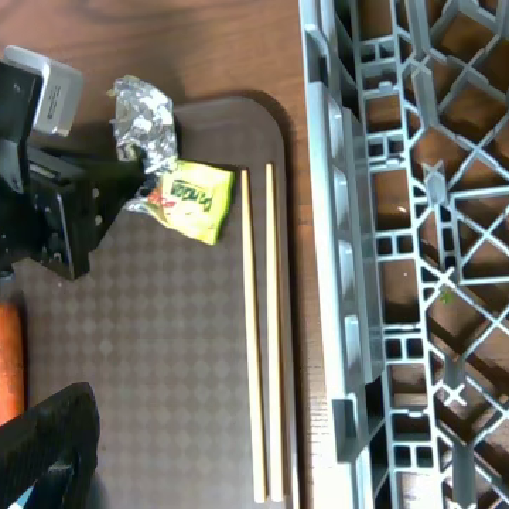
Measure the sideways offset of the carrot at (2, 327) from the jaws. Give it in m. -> left 0.265 m
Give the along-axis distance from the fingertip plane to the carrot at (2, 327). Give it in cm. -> 24.7 cm
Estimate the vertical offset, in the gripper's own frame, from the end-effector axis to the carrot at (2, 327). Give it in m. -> down 0.144 m
